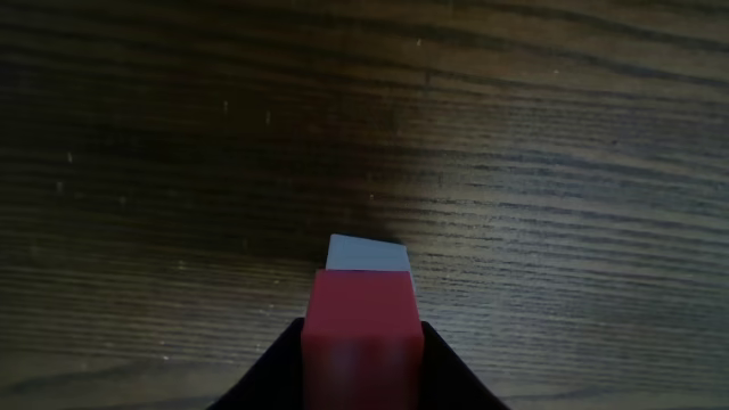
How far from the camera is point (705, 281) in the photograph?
132 millimetres

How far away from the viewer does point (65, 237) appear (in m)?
0.125

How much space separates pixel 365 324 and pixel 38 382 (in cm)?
15.1

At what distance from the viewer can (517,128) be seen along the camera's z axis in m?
0.114

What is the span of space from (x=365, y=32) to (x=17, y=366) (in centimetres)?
17.9

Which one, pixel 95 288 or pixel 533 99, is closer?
pixel 533 99

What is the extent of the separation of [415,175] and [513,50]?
0.046 m

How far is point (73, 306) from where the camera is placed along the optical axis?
134mm

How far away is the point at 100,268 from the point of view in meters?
0.129

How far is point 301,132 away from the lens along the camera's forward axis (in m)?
0.115

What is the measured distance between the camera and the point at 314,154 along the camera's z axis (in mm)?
117

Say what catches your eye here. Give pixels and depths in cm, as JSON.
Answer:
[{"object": "red cube", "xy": [362, 317], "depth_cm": 8.1}, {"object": "white cube", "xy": [367, 256], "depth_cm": 11.8}]

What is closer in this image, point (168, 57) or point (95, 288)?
point (168, 57)

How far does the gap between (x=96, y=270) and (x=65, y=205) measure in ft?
0.081

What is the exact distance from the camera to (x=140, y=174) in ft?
0.389

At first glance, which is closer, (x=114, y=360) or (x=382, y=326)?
(x=382, y=326)

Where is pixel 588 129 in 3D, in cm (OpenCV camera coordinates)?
(7.2, -2.4, 11.4)

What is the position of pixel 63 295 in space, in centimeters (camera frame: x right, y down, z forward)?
(-10.6, 3.3, 13.3)
